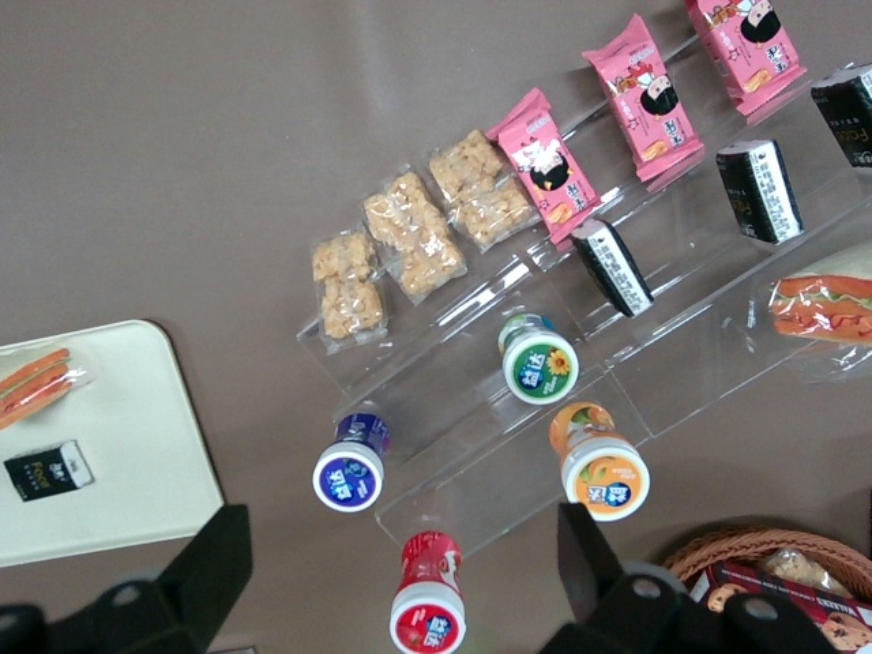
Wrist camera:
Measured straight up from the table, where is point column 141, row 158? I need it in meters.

0.000 m

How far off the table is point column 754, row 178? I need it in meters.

0.138 m

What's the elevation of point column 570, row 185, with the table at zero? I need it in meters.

0.064 m

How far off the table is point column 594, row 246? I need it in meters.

0.140 m

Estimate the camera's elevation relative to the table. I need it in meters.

0.542 m

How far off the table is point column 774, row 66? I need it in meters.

0.061 m

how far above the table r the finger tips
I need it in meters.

0.405 m

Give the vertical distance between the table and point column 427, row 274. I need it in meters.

0.052 m

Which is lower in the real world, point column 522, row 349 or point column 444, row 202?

Point column 444, row 202

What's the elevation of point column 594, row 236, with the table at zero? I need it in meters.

0.140 m

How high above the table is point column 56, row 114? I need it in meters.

0.000 m

